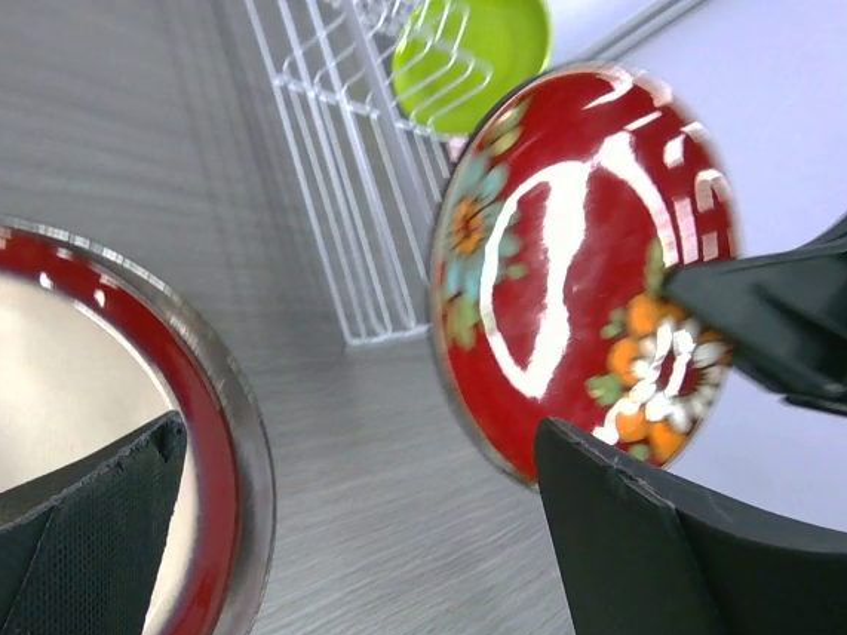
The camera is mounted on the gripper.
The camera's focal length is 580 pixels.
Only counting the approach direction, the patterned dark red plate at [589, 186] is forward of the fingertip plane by 4 inches.
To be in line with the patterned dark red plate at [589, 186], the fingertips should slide 3 inches to the right.
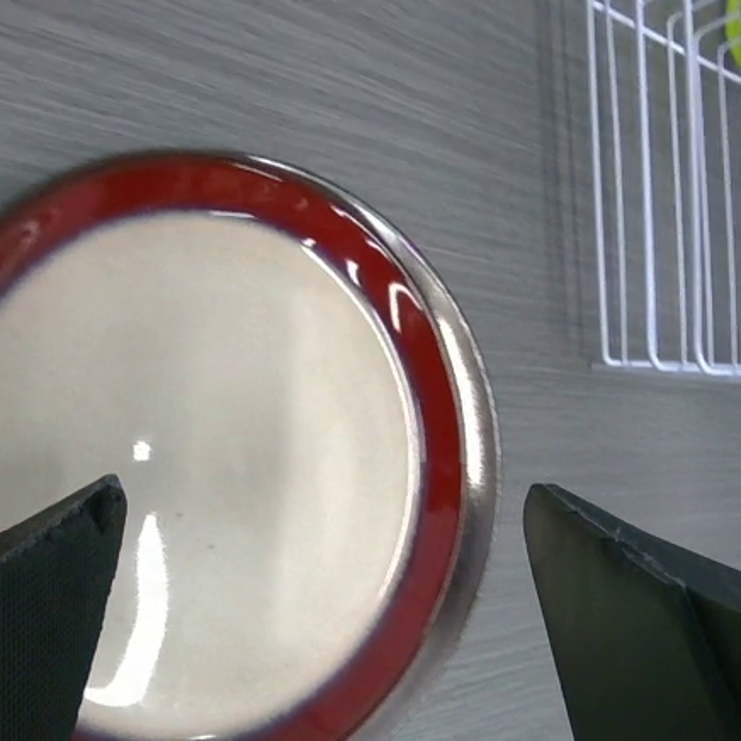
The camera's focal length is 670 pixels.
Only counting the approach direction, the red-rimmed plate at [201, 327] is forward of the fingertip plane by 4 inches.
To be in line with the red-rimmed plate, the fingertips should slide 2 inches to the left.
